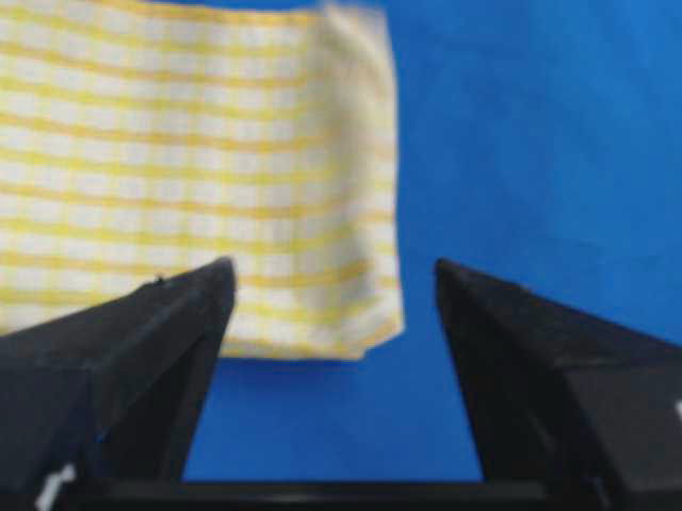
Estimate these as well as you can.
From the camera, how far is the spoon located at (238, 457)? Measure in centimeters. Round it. not in view
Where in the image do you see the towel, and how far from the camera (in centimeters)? (203, 170), 25 centimetres
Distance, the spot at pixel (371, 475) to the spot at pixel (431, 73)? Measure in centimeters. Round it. 16 centimetres
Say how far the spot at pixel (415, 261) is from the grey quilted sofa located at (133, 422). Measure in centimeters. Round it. no grey quilted sofa visible
